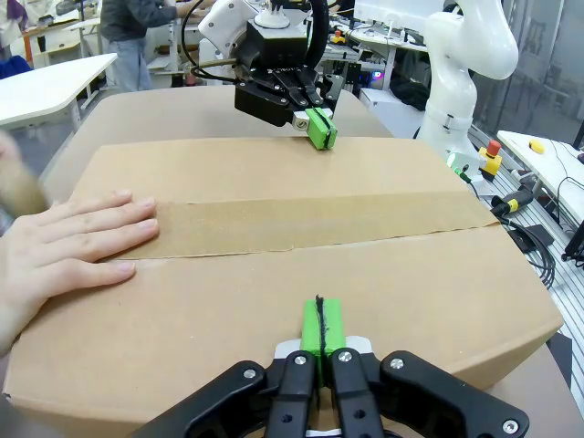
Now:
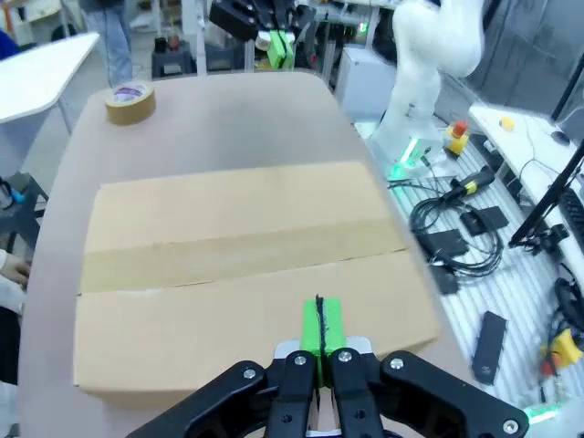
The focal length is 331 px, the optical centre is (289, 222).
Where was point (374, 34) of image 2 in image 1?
[391, 77]
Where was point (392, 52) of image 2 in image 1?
[412, 91]
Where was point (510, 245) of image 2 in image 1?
[564, 258]
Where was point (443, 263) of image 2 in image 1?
hidden
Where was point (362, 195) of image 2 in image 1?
[432, 168]
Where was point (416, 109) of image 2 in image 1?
[454, 119]
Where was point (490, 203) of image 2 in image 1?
[533, 222]
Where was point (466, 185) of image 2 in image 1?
[509, 202]
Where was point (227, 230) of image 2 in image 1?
[267, 192]
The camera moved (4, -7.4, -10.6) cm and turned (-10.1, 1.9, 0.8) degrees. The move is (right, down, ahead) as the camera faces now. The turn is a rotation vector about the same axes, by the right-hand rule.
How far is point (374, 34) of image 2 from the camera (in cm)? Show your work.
Match in image 1: (391, 77)
Lens distortion: too large to triangulate
Estimated depth ~ 206.0 cm
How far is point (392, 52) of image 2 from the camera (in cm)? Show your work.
Match in image 1: (412, 91)
Lens distortion: too large to triangulate
Estimated depth ~ 185.8 cm
